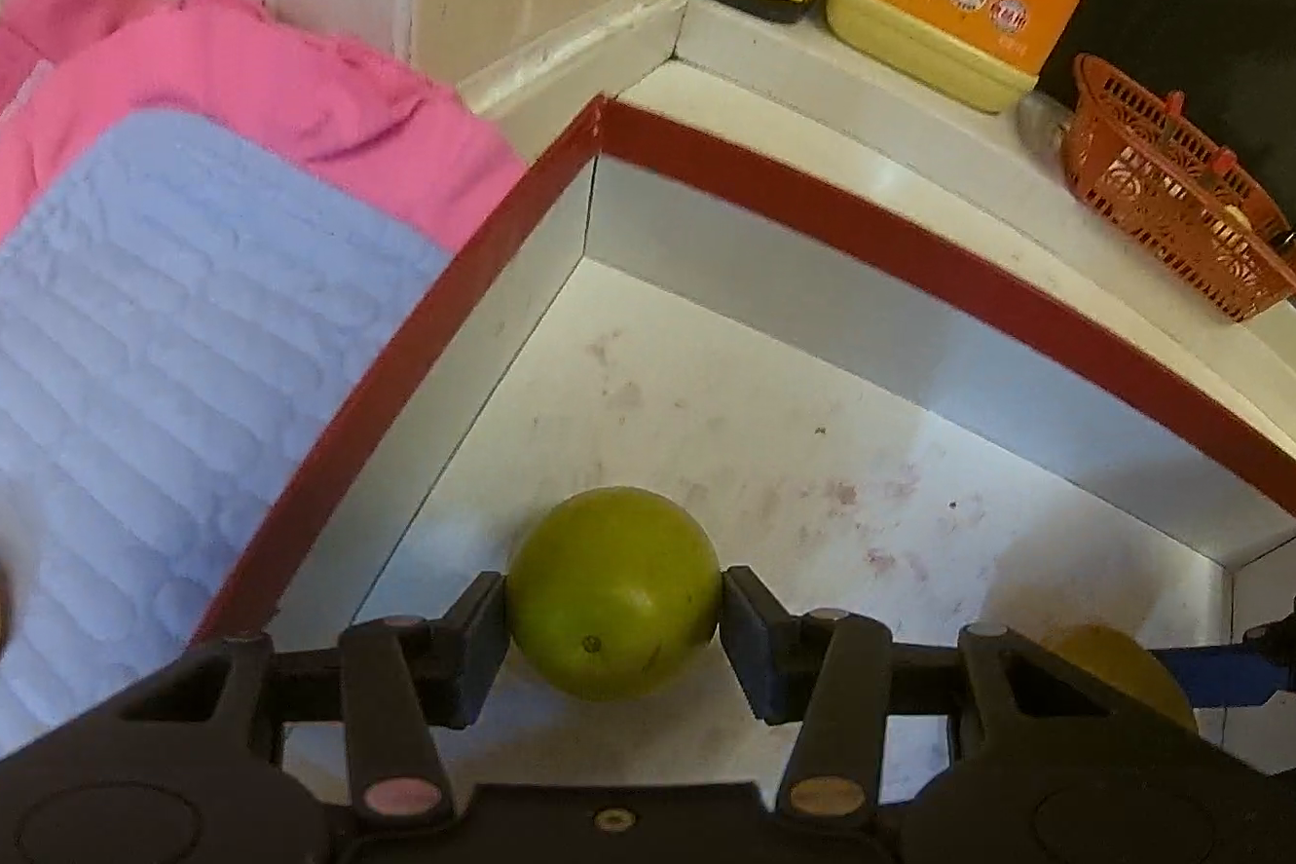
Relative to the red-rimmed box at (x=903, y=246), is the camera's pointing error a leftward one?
Yes
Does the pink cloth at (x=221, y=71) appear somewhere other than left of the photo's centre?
No
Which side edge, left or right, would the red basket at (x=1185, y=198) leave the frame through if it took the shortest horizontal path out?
Right
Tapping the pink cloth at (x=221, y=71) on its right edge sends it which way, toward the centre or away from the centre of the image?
Away from the centre
